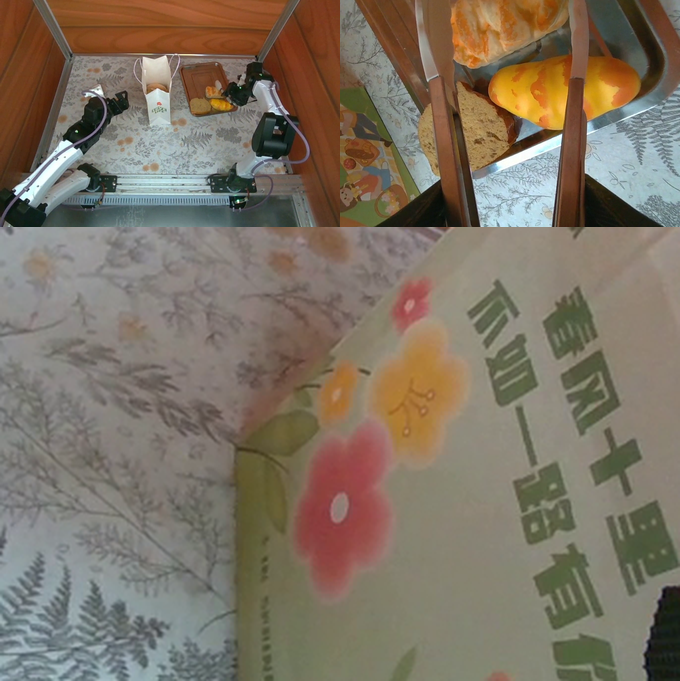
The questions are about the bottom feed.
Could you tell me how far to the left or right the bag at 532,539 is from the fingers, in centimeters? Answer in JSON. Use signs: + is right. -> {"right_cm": 6.3}
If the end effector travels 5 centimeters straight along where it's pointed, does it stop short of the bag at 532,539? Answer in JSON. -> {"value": true}
